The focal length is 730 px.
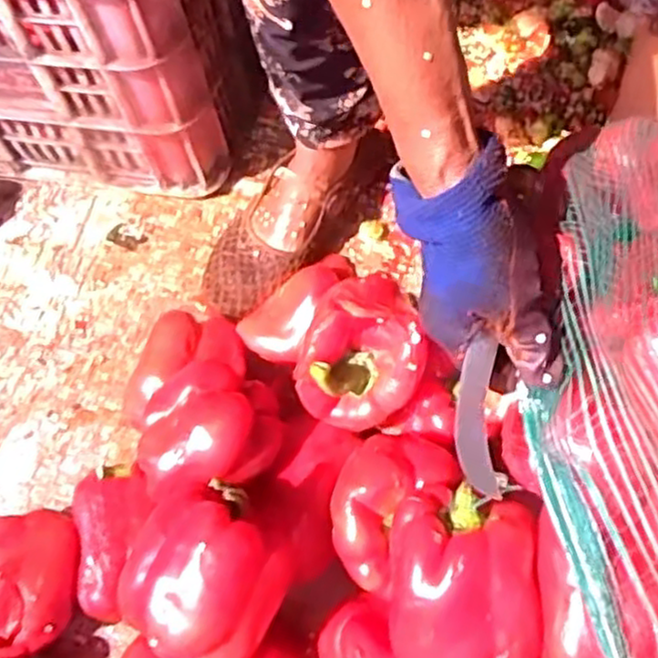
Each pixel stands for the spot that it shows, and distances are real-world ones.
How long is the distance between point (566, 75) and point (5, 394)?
638 millimetres

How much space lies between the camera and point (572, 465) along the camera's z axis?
37.6 cm

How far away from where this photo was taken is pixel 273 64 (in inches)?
21.42

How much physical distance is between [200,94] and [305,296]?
22.8 centimetres

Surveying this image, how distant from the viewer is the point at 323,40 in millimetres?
503

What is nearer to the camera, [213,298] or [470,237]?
[470,237]

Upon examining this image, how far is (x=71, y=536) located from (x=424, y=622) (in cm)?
27.8

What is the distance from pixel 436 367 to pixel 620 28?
0.50 metres

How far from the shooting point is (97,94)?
0.66 metres

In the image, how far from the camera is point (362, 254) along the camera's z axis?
709 mm

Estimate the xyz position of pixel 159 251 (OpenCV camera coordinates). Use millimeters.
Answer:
(-165, -80, 732)

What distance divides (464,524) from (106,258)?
1.500ft

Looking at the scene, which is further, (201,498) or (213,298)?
(213,298)

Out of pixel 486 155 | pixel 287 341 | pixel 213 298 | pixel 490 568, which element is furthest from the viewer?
pixel 213 298

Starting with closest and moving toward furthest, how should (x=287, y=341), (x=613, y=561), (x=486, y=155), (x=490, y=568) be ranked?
(x=486, y=155)
(x=613, y=561)
(x=490, y=568)
(x=287, y=341)

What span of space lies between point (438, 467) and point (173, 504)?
0.17 metres

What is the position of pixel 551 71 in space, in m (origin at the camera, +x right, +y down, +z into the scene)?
(0.250, -0.288, 0.760)

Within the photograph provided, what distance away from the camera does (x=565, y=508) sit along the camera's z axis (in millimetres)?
388

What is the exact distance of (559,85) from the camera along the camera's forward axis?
749mm

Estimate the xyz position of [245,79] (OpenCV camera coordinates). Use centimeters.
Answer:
(-8.9, -26.6, 75.2)

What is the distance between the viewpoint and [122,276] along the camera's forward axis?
0.72 metres

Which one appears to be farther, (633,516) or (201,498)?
(201,498)

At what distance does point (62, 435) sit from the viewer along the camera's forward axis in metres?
0.66
